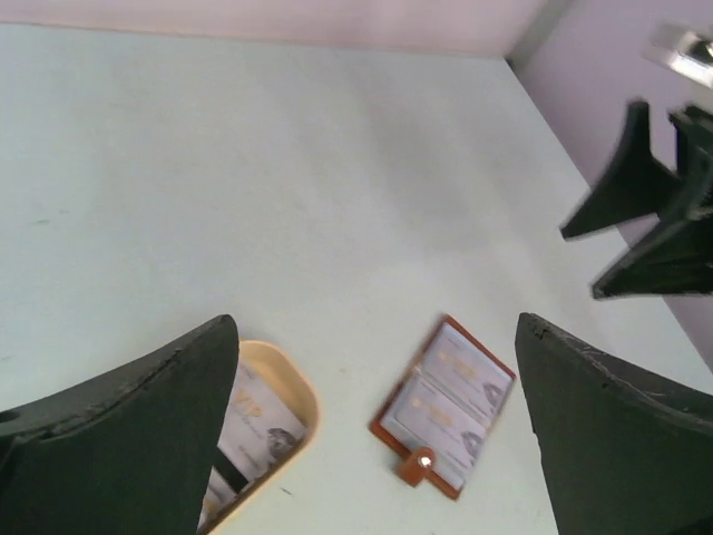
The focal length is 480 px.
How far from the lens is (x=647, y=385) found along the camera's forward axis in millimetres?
87

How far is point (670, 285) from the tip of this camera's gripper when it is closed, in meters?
0.27

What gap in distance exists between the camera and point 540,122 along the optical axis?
0.80 meters

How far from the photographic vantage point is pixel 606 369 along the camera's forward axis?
0.10 m

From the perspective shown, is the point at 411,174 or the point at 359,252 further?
the point at 411,174

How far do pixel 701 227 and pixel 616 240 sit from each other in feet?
1.52

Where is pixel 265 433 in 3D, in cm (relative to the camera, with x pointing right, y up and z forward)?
(-7.3, -13.4, 39.1)

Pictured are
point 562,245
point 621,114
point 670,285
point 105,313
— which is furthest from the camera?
point 621,114

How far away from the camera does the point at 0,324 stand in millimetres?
379

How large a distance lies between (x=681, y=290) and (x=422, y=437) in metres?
0.25

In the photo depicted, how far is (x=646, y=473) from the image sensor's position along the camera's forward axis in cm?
7.4

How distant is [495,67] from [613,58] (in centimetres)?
19.1

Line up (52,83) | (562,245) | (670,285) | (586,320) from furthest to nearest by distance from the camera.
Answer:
(562,245) > (586,320) > (52,83) > (670,285)

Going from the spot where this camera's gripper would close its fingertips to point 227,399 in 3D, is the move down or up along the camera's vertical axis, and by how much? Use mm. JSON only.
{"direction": "down", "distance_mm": 20}

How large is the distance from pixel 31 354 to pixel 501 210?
54.6 centimetres

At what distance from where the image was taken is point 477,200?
64.4cm

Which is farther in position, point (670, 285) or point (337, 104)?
point (337, 104)

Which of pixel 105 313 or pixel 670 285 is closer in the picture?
pixel 670 285

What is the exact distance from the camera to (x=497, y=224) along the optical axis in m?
0.64

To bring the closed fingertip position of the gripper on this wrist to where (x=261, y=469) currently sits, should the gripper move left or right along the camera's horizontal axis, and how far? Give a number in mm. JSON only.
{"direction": "left", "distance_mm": 81}

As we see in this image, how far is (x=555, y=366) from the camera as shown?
0.11 metres

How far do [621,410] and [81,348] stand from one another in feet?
1.34

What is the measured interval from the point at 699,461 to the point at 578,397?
38 millimetres

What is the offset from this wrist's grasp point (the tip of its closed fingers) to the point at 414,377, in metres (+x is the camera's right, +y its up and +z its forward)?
(0.052, -0.091, 0.323)

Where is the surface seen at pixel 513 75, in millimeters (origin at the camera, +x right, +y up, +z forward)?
(284, 347, 849)

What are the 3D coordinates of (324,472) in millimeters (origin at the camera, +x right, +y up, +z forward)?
(-26, -173, 405)

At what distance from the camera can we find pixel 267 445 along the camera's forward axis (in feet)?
1.27
